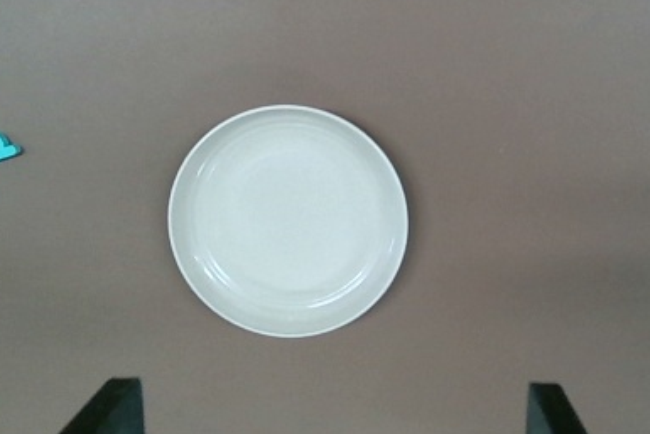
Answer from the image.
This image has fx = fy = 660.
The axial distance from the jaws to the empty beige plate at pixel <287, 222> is 39.5 centimetres.
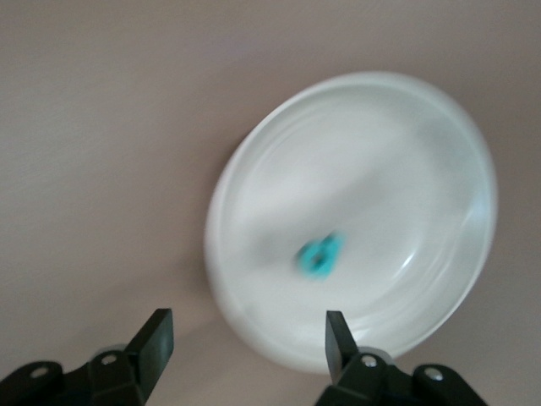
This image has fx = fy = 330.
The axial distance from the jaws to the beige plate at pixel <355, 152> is 6.9 centimetres.
